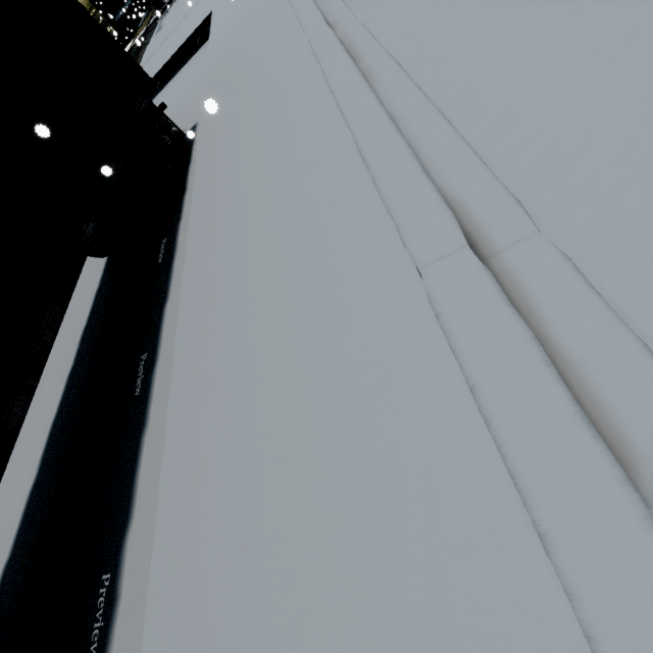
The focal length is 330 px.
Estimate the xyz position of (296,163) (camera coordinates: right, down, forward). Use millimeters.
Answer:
(-333, -1800, 3611)

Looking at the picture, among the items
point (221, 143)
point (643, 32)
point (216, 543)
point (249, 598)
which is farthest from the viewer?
point (221, 143)

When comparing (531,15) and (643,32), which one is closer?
(643,32)

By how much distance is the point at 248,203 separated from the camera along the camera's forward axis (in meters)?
3.86

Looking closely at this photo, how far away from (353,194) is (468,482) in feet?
7.60

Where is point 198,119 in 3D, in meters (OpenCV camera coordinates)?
(-3.28, -5.30, 8.38)

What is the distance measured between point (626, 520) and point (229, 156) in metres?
5.47

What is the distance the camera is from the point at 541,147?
91.3 inches

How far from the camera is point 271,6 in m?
7.16

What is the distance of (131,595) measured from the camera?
9.66ft

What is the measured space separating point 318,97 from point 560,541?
15.2 feet

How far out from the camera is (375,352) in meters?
2.05

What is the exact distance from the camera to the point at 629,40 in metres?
2.29

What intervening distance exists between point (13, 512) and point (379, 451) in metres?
6.29

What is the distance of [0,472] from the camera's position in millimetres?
2762

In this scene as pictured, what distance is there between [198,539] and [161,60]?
57.9 ft

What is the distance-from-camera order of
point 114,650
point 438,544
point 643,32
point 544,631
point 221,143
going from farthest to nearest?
point 221,143 > point 114,650 > point 643,32 > point 438,544 > point 544,631

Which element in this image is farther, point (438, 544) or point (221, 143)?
point (221, 143)

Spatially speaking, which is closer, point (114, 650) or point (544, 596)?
point (544, 596)

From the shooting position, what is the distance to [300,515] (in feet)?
6.16

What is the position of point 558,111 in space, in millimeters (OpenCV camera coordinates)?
(1675, -1549, 2355)

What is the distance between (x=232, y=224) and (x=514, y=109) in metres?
2.95

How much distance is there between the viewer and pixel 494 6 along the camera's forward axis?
10.8 ft
